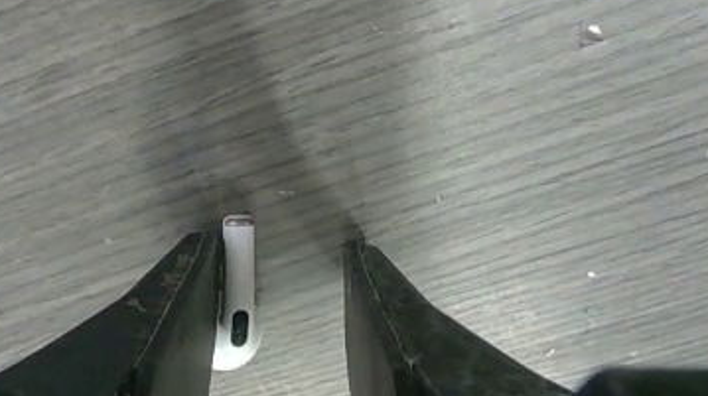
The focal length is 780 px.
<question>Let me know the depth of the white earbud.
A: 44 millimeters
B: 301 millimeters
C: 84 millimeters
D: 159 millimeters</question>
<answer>D</answer>
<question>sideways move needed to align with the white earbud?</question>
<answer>Left: 8 millimeters</answer>
